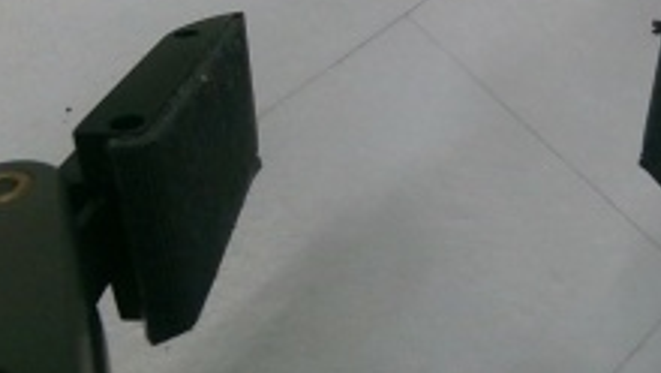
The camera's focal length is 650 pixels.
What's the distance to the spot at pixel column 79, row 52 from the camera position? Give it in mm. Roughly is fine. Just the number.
163
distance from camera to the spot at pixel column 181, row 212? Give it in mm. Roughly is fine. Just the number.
86
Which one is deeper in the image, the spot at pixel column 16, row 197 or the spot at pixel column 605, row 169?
spot at pixel column 605, row 169
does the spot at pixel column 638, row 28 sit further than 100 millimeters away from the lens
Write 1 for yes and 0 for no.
1
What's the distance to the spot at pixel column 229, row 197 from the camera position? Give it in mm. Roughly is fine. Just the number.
105
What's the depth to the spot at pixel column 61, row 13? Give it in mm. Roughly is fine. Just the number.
168
